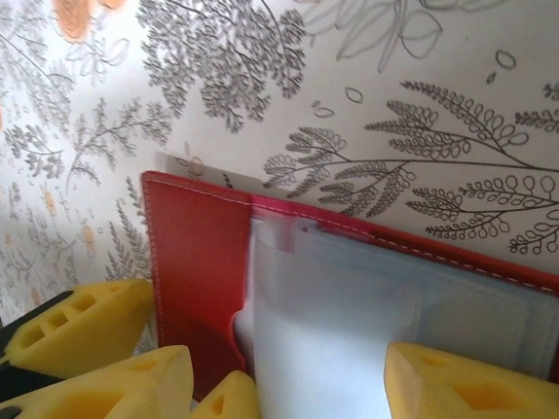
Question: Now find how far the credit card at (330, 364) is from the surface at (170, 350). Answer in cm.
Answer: About 4.7 cm.

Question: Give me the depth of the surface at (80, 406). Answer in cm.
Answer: About 7.0 cm.

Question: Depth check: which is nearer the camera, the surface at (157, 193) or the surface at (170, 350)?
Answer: The surface at (170, 350).

